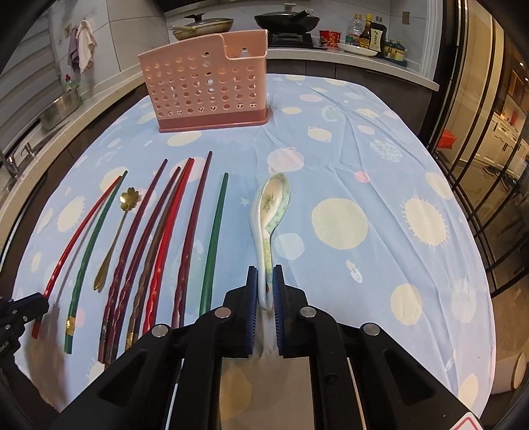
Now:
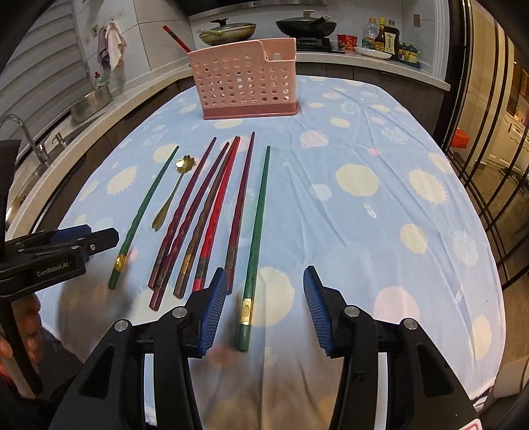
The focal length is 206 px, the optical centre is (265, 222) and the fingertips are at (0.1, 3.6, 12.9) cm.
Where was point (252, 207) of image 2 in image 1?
[200, 271]
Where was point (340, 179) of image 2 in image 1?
[318, 224]
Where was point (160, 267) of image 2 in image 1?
[106, 342]
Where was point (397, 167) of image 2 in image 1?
[390, 198]
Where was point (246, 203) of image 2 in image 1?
[192, 265]
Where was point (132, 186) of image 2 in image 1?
[78, 223]
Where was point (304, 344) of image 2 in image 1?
out of view
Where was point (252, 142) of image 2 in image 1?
[207, 166]
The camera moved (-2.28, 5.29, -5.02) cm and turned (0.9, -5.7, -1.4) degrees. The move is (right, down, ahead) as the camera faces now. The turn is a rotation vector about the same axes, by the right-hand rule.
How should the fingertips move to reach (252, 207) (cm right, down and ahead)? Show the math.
In image 1: (200, 271)
Lens distortion: small
Without the rotation = (200, 271) rotated by (-0.9, 5.7, 1.4) degrees = (221, 272)
Disparity in y = 272 - 207 = 65 px
Pixels from centre = 272 - 222 = 50 px
Depth = (focal length · move down - pixels from centre · move ahead) / disparity = (206 · 5.29 - 50 · (-5.02)) / 65 = (1089.74 - (-251)) / 65 = 1340.74 / 65 = 20.6 cm
Right of the camera = (x - centre x) · depth / focal length = (252 - 265) · 20.6 / 206 = -1.3 cm
Down from the camera = (y - centre y) · depth / focal length = (207 - 222) · 20.6 / 206 = -1.5 cm
Offset = (right, down, depth) - fingertips = (-1.3, -1.5, 20.6) - (0.1, 3.6, 12.9) = (-1.4, -5.1, 7.7) cm
Would closing now pinch that exact spot? no
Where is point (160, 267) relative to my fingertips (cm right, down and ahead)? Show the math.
In image 1: (106, 342)
Lens distortion: too large to triangulate
Estimated depth ≈ 16.7 cm
Right of the camera ≈ -9.6 cm
Down from the camera ≈ 4.1 cm
Offset = (right, down, depth) - fingertips = (-9.6, 4.1, 16.7) - (0.1, 3.6, 12.9) = (-9.7, 0.5, 3.8) cm
Would closing now pinch that exact spot? no
